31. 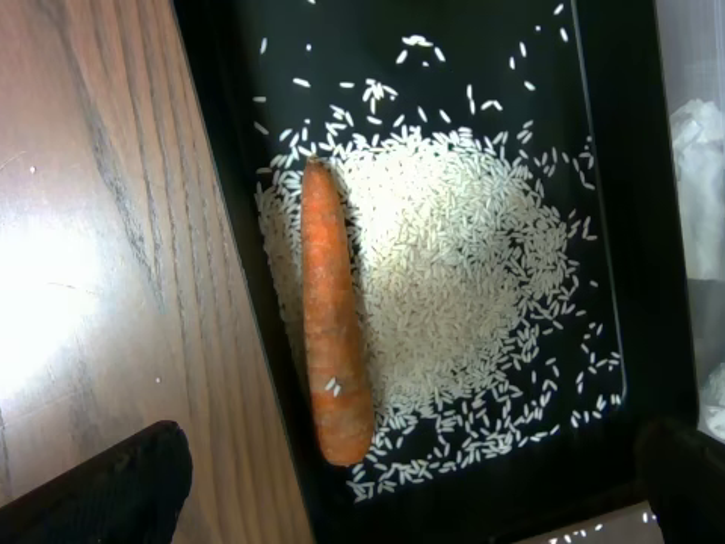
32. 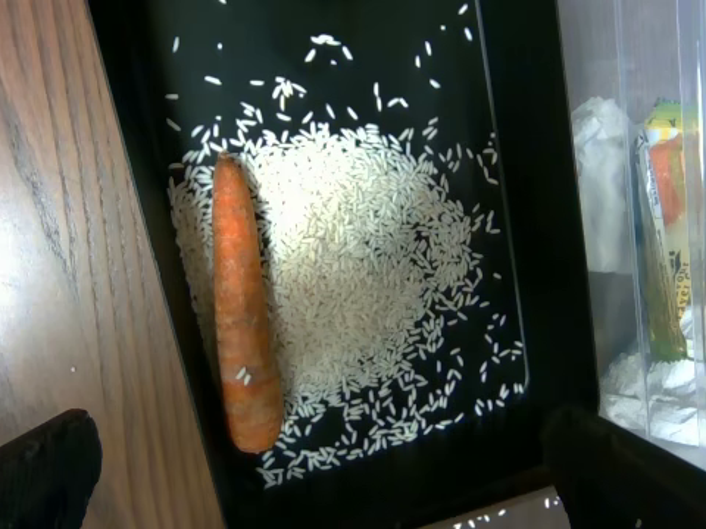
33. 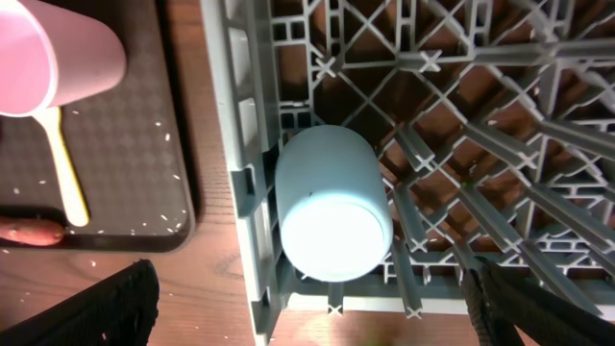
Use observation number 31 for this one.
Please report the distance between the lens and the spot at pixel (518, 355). 24.5 centimetres.
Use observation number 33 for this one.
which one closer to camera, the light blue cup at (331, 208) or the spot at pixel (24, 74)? The light blue cup at (331, 208).
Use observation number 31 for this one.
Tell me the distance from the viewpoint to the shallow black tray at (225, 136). 21.1 centimetres.
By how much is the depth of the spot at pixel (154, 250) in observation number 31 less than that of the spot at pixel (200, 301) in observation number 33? 13.8 centimetres.
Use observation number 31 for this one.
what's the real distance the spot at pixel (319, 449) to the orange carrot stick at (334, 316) 7.1 centimetres.
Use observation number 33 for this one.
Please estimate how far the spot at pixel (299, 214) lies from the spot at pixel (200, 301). 26.6 centimetres.
